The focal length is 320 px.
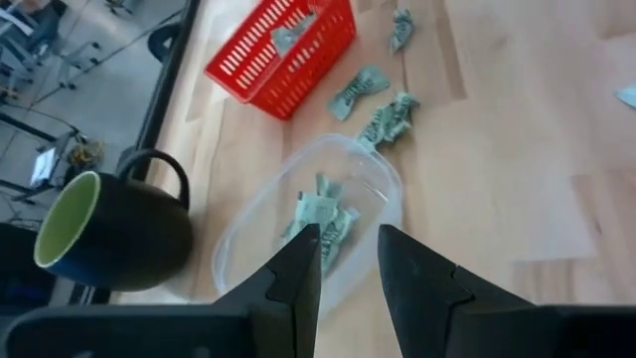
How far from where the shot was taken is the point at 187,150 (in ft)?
1.353

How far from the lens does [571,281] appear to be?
172 millimetres

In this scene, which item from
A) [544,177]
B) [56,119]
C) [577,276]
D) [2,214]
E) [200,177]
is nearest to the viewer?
[577,276]

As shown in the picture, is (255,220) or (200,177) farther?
(200,177)

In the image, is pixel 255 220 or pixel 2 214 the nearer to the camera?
pixel 255 220

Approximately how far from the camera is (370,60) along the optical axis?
1.040ft

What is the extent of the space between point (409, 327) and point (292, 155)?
250mm

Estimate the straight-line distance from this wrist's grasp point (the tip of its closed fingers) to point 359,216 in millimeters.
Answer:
144

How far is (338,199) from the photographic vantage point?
25.5cm

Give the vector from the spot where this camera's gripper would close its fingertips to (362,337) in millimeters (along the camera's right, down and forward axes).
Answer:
(17, 85, 104)

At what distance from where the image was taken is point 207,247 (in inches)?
12.71

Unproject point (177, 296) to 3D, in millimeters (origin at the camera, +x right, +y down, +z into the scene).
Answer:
(-142, 113, 315)

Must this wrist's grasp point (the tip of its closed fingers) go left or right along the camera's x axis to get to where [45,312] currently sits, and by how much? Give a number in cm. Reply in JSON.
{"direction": "left", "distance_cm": 4.0}

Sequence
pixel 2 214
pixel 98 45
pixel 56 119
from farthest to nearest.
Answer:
pixel 98 45, pixel 56 119, pixel 2 214

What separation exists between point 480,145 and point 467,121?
0.076 ft

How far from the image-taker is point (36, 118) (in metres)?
3.291

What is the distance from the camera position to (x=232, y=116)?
39.4 cm

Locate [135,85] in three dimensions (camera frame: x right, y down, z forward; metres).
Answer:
(-1.564, -0.819, 2.695)

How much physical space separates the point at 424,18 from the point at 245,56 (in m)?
0.200

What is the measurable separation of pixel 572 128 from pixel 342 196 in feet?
0.535

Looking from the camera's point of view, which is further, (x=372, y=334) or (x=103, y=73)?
(x=103, y=73)

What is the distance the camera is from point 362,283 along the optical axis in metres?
0.229

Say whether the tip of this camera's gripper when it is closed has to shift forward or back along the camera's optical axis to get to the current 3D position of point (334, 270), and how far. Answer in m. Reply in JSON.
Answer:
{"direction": "forward", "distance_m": 0.130}

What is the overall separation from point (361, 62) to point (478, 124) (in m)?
0.139

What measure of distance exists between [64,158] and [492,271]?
10.877 feet

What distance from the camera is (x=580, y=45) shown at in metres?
0.221

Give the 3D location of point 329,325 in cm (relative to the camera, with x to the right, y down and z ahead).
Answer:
(0.6, 10.2, 22.8)
